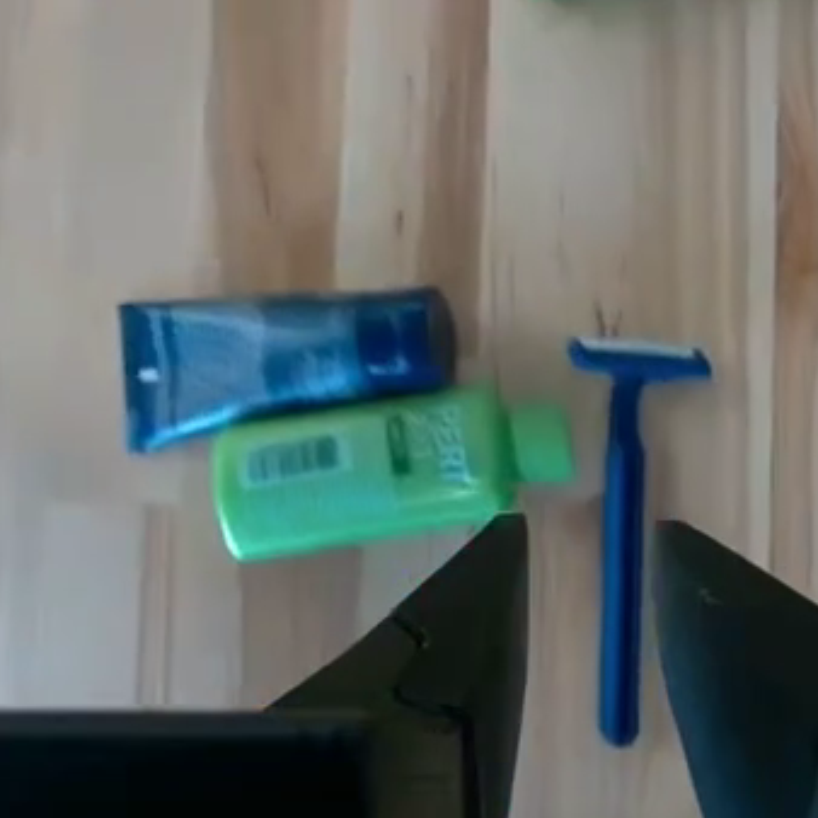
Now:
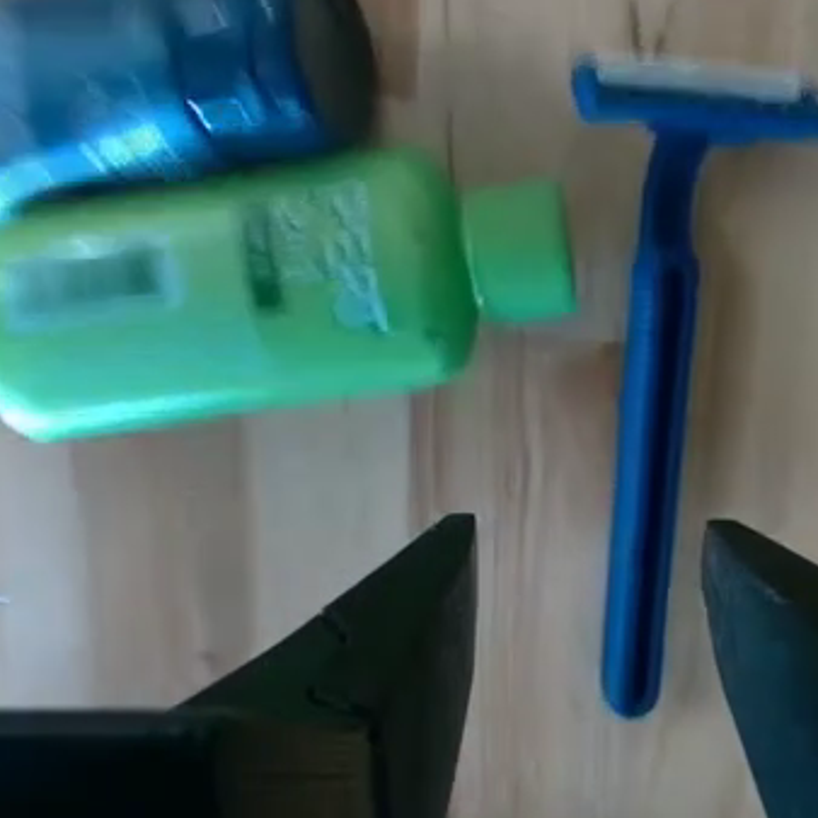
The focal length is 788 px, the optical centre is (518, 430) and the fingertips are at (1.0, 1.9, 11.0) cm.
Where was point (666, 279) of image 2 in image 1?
[627, 459]
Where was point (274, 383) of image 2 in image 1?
[397, 520]
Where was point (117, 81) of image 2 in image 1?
[322, 349]
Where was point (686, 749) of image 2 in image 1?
[664, 769]
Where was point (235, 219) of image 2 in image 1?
[384, 422]
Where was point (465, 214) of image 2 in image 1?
[513, 420]
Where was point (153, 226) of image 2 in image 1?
[336, 427]
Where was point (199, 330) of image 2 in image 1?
[359, 486]
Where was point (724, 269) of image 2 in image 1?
[660, 454]
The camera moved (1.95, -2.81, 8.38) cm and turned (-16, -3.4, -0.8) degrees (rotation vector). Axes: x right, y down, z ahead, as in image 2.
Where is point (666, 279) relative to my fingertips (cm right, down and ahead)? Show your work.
Same point in image 1: (627, 459)
Lens distortion: small
Without the rotation = (627, 459) rotated by (16, 3.4, 0.8) degrees = (680, 236)
Parallax in y = 236 - 279 = -43 px
Pixels from centre = 236 - 430 = -194 px
Depth = (focal length * move down - pixels from centre * move ahead) / parallax = (788 * (-2.81) - (-194) * 8.38) / (-43) = (-2214.28 - (-1625.72)) / (-43) = -588.56 / (-43) = 13.7 cm
Right of the camera = (x - centre x) * depth / focal length = (666 - 518) * 13.7 / 788 = 2.6 cm
Down from the camera = (y - centre y) * depth / focal length = (279 - 430) * 13.7 / 788 = -2.6 cm
From the fingertips = (right, down, depth) - fingertips = (2.6, -2.6, 13.7) - (1.0, 1.9, 11.0) = (1.6, -4.5, 2.7) cm
Would the fingertips close on that exact spot? no
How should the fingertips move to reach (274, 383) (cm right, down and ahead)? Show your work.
Same point in image 1: (397, 520)
Lens distortion: small
Without the rotation = (397, 520) rotated by (16, 3.4, 0.8) degrees = (444, 297)
Parallax in x = 444 - 274 = 170 px
Pixels from centre = 444 - 518 = -74 px
Depth = (focal length * move right - pixels from centre * move ahead) / parallax = (788 * 1.95 - (-74) * 8.38) / 170 = (1536.6 - (-620.12)) / 170 = 2156.72 / 170 = 12.7 cm
Right of the camera = (x - centre x) * depth / focal length = (274 - 518) * 12.7 / 788 = -3.9 cm
Down from the camera = (y - centre y) * depth / focal length = (383 - 430) * 12.7 / 788 = -0.8 cm
From the fingertips = (right, down, depth) - fingertips = (-3.9, -0.8, 12.7) - (1.0, 1.9, 11.0) = (-4.9, -2.7, 1.7) cm
Would the fingertips close on that exact spot? no
